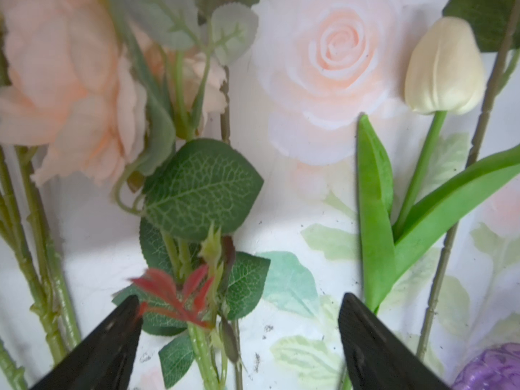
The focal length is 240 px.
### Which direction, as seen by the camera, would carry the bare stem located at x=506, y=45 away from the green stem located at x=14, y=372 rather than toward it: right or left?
right

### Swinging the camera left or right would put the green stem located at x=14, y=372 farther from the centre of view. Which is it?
right

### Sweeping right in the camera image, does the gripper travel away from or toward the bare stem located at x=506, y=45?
toward

